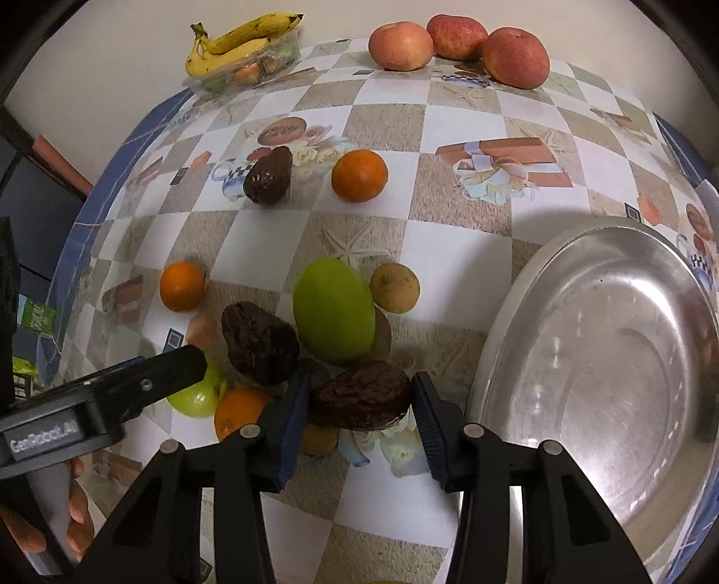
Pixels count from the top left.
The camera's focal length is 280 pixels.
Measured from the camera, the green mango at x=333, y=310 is 4.7 inches away.
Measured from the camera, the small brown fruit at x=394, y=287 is 5.2 inches away.
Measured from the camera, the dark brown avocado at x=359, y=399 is 4.1 inches away.
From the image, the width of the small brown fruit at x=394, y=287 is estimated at 1.0 inches.
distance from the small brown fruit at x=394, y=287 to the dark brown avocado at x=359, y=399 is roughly 2.2 inches
